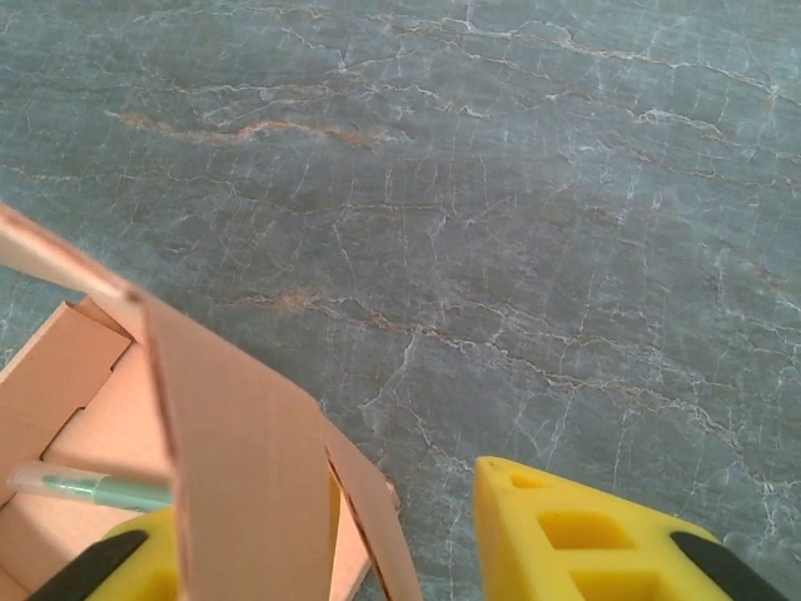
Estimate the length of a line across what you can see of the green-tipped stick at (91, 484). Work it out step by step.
Physical span ≈ 1.2 cm
Edge pixels: (88, 503), (93, 472)
Span in the image = sqrt((93 - 88)^2 + (503 - 472)^2) = 31 px
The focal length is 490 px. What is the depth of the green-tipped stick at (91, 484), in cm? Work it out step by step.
Depth = focal length * physical span / span in the image = 490 * 1.2 / 31 = 19.0 cm
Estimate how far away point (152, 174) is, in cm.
27.3
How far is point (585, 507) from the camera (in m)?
0.07
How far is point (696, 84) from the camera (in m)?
0.26
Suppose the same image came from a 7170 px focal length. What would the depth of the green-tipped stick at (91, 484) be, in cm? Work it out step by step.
Depth = focal length * physical span / span in the image = 7170 * 1.2 / 31 = 277.5 cm
